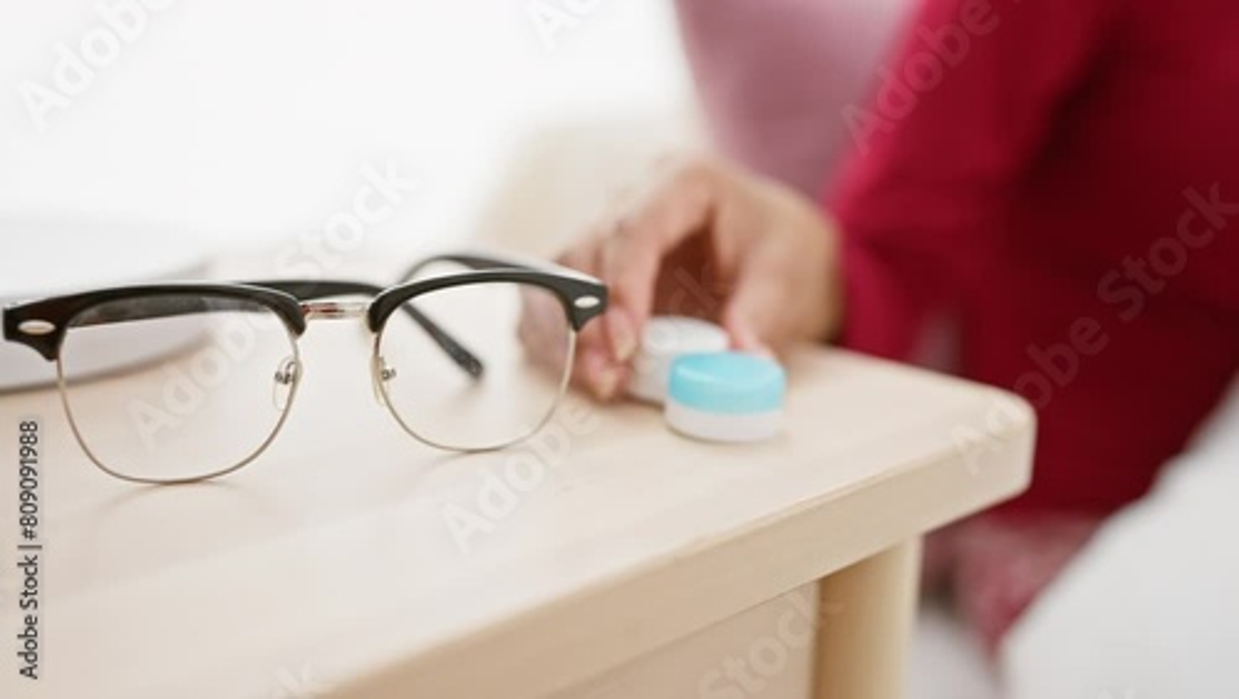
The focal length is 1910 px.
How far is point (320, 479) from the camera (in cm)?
43.5
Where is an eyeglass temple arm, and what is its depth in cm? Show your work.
Pixel: (375, 291)
Opposite edges: (249, 281), (484, 365)
Size in the image = √((484 − 249)² + (365 − 281)²) = 250 px
Actual size ≈ 6.6 cm
Depth = focal length × actual size / size in the image = 1910 × 6.6 / 250 = 50.4 cm
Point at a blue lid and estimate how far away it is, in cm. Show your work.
Pixel: (727, 382)
Opposite edges: (670, 380), (786, 385)
Size in the image = √((786 − 670)² + (385 − 380)²) = 116 px
Actual size ≈ 2.8 cm
Depth = focal length × actual size / size in the image = 1910 × 2.8 / 116 = 46.1 cm
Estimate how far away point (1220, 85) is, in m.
0.587
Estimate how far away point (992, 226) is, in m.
0.629
